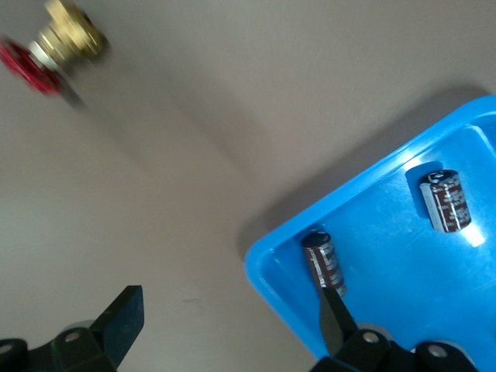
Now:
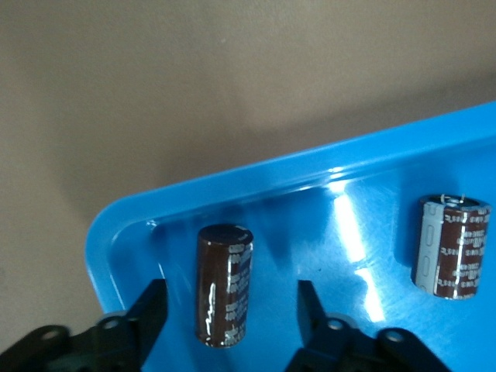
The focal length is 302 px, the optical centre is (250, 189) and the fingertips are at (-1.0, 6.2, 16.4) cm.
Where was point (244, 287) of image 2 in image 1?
[336, 264]
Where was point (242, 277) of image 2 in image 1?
[333, 259]
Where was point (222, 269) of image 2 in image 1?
[321, 259]
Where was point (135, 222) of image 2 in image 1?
[264, 253]
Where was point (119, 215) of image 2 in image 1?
[256, 251]
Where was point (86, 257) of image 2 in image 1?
[247, 277]
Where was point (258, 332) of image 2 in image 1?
[354, 286]
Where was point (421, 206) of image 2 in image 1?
[419, 187]
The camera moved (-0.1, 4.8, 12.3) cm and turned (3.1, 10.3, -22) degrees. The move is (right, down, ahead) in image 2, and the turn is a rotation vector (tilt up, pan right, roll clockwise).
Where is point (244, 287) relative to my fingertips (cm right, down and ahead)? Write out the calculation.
Match in image 1: (336, 264)
Lens distortion: small
Without the rotation = (336, 264) rotated by (-3.1, -10.3, 22) degrees = (245, 296)
Parallax in y = 296 - 287 = 9 px, too small to triangulate
Depth ≈ 16.1 cm
Right of the camera = (x - centre x) × depth / focal length = (244 - 250) × 16.1 / 302 = -0.3 cm
Down from the camera = (y - centre y) × depth / focal length = (287 - 189) × 16.1 / 302 = 5.2 cm
From the fingertips = (right, down, depth) - fingertips = (-0.3, 5.2, 16.1) - (-1.0, 6.2, 16.4) = (0.7, -1.0, -0.3) cm
Is that point where the fingertips would close? yes
